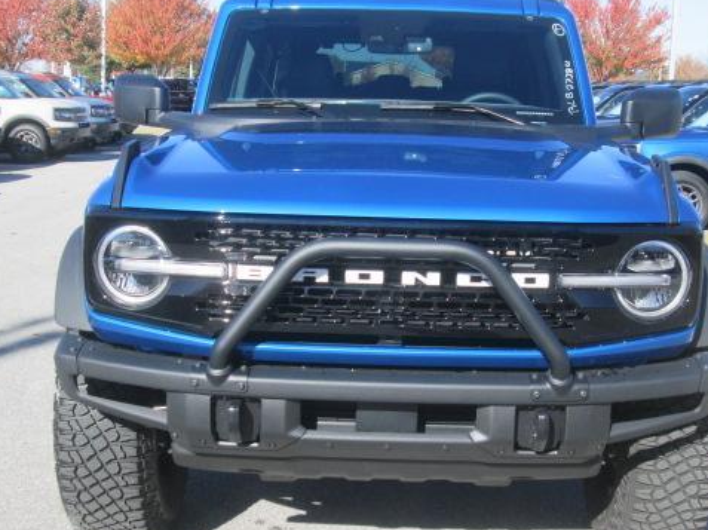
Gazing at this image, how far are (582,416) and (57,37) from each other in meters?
47.6

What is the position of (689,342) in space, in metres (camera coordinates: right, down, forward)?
(1.03, 0.24, 3.40)

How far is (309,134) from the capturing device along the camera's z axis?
13.2ft

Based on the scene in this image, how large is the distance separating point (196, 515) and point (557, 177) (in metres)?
1.98

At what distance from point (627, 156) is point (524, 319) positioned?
3.84 feet

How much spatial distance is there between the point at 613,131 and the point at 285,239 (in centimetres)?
180

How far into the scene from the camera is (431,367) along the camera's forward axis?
10.7ft

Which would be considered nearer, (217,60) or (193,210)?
(193,210)

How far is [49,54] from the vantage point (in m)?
48.1

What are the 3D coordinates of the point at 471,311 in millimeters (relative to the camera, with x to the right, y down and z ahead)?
(346, 136, 3260)

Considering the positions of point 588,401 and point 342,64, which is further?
point 342,64

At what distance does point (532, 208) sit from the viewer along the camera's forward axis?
3.26m

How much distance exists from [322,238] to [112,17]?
53.8m

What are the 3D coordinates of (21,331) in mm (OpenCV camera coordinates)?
(-2234, 449, 7488)

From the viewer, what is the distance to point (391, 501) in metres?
4.57

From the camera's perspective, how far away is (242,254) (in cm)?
328

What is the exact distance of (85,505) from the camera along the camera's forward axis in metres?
3.79

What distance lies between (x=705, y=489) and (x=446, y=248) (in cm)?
137

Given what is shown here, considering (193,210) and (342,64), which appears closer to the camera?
(193,210)

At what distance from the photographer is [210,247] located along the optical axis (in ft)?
10.8

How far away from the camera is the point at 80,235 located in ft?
12.1
